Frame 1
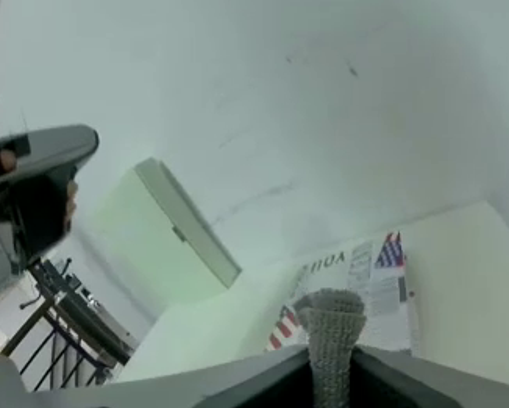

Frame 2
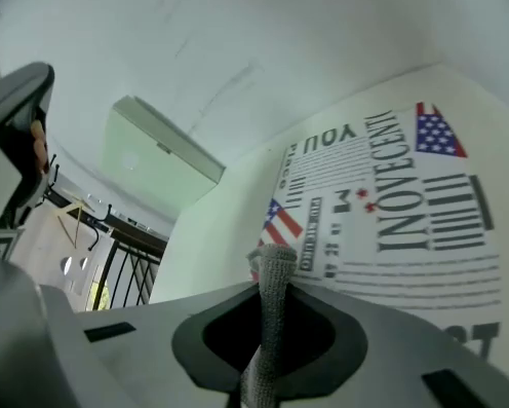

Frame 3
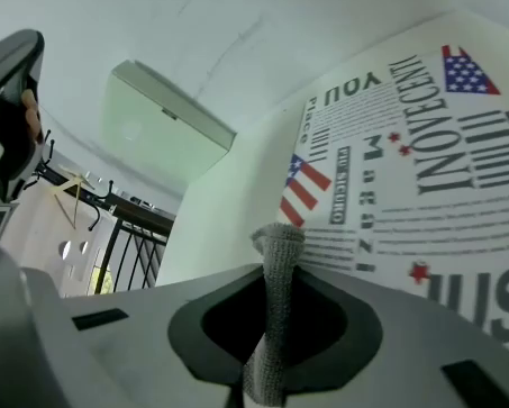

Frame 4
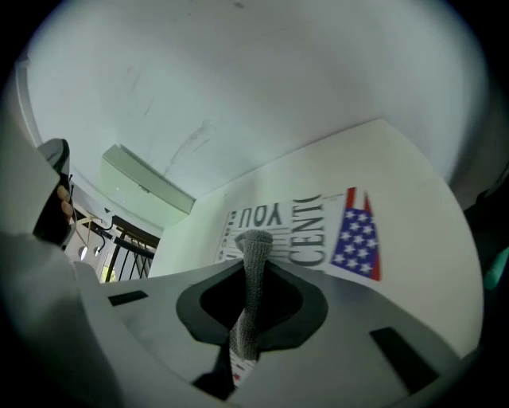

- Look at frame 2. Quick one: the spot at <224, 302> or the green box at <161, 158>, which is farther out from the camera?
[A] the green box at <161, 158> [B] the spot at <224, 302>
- [A]
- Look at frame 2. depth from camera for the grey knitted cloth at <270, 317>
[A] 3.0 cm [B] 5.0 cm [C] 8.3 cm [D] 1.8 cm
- [C]
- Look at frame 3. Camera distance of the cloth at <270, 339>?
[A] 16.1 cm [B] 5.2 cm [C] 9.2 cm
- [C]
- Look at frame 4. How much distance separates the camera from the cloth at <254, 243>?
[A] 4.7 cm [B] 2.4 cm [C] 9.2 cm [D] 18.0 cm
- [C]
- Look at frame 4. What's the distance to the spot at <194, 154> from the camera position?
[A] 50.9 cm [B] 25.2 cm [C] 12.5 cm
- [B]
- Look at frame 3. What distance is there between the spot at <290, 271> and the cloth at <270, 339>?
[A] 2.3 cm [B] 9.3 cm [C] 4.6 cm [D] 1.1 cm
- [C]
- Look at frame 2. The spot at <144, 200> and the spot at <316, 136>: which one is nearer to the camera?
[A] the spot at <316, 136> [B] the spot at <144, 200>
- [A]
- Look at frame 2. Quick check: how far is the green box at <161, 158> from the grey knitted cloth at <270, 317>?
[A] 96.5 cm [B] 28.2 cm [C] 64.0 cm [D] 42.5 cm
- [D]
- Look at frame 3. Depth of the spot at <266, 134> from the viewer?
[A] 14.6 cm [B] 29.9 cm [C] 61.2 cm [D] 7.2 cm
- [B]
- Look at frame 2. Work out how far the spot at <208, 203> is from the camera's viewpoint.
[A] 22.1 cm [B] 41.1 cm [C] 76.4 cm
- [B]
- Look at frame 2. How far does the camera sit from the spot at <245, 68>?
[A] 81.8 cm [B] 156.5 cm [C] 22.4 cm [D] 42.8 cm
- [C]
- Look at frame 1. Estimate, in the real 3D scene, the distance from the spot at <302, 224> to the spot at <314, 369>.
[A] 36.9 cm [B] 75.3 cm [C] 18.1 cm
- [A]
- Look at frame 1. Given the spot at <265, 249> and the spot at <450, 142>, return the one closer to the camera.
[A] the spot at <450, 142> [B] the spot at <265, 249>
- [A]
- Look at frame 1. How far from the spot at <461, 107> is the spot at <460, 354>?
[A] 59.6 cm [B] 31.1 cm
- [B]
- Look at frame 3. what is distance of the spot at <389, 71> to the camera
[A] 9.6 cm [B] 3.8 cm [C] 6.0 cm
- [A]
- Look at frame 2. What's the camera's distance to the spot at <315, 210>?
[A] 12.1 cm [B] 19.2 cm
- [A]
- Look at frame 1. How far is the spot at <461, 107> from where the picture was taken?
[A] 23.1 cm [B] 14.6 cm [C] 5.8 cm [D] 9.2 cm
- [A]
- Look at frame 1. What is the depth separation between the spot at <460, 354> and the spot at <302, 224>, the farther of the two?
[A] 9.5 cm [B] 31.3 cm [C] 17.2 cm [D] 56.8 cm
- [B]
